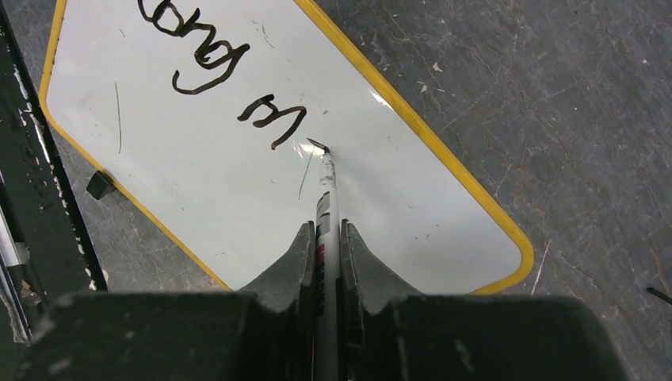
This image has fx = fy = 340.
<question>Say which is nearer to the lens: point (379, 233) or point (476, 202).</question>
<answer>point (476, 202)</answer>
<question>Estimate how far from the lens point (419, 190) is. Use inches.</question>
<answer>7.1</answer>
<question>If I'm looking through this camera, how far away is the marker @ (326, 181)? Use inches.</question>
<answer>6.6</answer>
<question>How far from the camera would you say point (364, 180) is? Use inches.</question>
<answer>7.4</answer>
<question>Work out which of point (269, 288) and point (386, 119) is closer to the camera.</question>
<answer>point (269, 288)</answer>
